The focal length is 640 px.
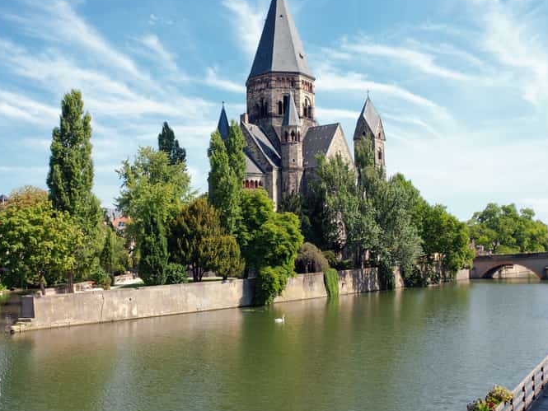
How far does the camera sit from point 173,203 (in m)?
50.7

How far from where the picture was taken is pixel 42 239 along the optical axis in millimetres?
35899

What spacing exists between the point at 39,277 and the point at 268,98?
4161 cm

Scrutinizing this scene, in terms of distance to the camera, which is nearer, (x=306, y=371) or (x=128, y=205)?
(x=306, y=371)

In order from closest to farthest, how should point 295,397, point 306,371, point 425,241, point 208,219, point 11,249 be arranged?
point 295,397
point 306,371
point 11,249
point 208,219
point 425,241

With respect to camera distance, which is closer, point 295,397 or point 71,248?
point 295,397

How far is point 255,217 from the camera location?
163 feet

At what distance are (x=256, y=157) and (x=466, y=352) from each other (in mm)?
43306

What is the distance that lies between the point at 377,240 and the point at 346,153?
1736 centimetres

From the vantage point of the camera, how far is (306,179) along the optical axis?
6945 centimetres

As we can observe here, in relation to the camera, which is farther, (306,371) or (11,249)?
(11,249)

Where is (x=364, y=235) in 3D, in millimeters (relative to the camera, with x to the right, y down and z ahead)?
(8087, 2658, 57887)

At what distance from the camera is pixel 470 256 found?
77.6m

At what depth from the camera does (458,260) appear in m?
72.8

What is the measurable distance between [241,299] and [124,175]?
1754 centimetres

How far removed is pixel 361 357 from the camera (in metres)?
26.4

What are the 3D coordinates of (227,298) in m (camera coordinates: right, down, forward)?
(-3.31, 6.66, 45.82)

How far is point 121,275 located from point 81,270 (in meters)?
22.3

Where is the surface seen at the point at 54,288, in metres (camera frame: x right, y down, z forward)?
(-14.92, 5.67, 43.09)

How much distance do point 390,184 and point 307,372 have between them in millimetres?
39494

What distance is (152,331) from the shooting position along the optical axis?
33664 mm

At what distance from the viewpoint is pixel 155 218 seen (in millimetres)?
42619

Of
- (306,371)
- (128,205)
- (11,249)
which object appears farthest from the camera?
(128,205)
